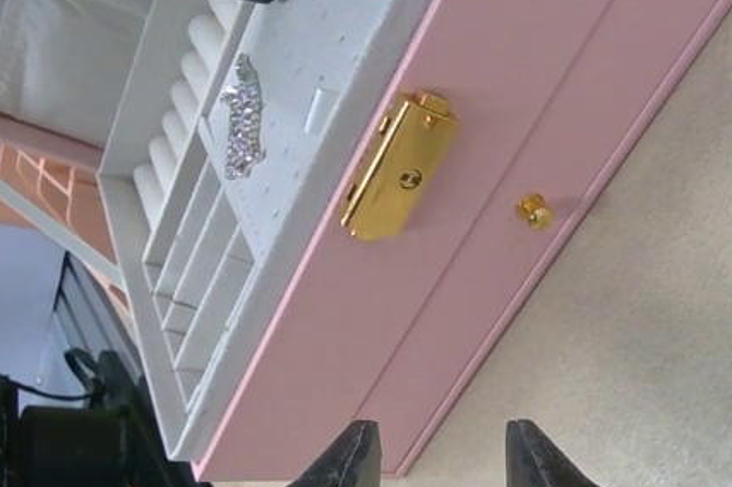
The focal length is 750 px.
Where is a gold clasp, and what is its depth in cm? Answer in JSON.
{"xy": [402, 155], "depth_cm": 16.8}
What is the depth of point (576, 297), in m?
0.218
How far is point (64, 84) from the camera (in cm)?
30.8
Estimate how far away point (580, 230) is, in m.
0.219
